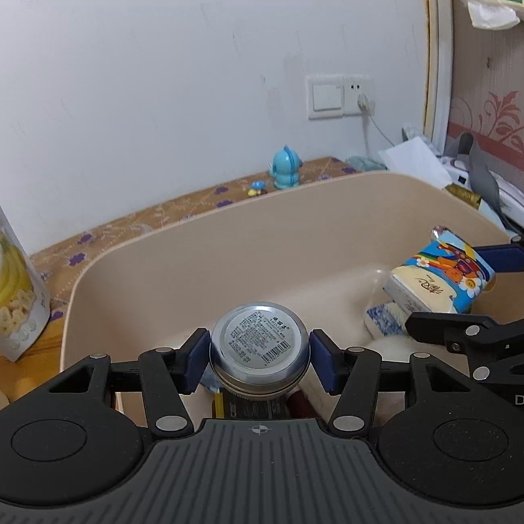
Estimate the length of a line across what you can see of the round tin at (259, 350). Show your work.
Physical size: about 4.7 cm
Edges: (259, 302), (259, 400)
Apparent size = 400 - 302 = 98 px
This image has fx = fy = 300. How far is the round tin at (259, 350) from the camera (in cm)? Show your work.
Distance from the camera = focal length * physical size / apparent size = 300 * 4.7 / 98 = 14.4 cm
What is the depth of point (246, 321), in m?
0.139
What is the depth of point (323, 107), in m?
0.522
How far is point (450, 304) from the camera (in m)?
0.139
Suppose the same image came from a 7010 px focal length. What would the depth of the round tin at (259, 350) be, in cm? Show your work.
Distance from the camera = focal length * physical size / apparent size = 7010 * 4.7 / 98 = 336.2 cm
